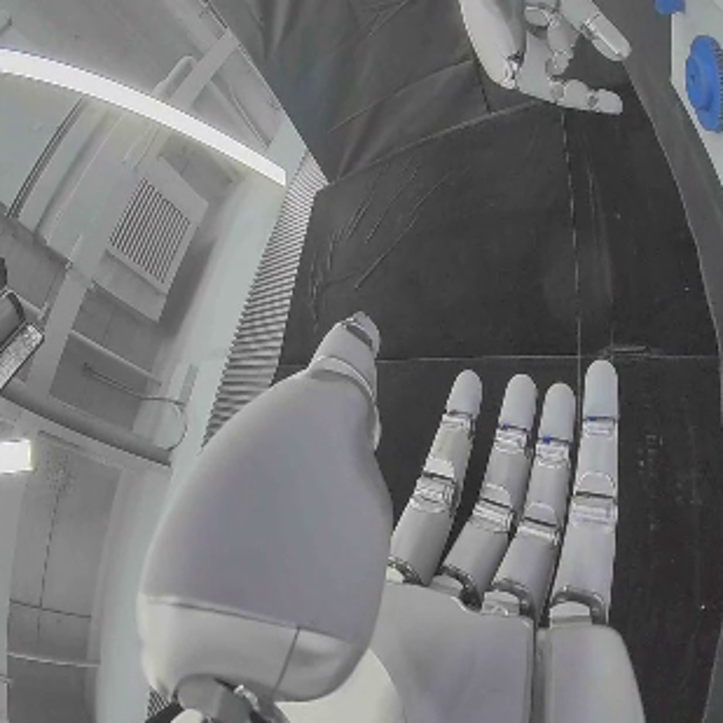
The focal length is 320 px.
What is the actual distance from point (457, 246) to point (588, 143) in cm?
45.1

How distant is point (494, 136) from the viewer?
896 mm

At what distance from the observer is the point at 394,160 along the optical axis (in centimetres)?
120.7

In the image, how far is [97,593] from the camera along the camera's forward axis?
1.546m

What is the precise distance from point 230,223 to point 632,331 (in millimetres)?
2477

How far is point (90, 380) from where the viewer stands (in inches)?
66.23

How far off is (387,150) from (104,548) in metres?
2.640

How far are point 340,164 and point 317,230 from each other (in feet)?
0.932

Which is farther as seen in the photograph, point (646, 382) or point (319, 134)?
point (319, 134)

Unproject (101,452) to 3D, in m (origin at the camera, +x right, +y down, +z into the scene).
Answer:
(-1.459, 0.376, 1.397)

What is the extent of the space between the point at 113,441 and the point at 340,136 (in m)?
1.740

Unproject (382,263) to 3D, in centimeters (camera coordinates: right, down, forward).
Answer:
(6.9, -26.3, 103.8)

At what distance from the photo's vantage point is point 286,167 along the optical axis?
2.026 m

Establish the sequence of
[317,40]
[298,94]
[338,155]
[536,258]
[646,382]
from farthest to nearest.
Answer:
[338,155], [298,94], [317,40], [536,258], [646,382]

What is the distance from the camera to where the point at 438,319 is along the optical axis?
824 millimetres

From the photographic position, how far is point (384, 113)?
3.703 feet

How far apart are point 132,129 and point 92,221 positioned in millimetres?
571

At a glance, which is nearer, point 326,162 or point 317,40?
point 317,40

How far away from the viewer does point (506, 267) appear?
2.421 feet

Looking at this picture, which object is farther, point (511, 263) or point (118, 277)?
point (118, 277)

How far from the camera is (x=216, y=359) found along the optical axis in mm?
1647

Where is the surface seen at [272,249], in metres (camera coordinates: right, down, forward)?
(-0.490, -0.504, 1.690)

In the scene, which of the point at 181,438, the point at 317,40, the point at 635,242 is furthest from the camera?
the point at 181,438
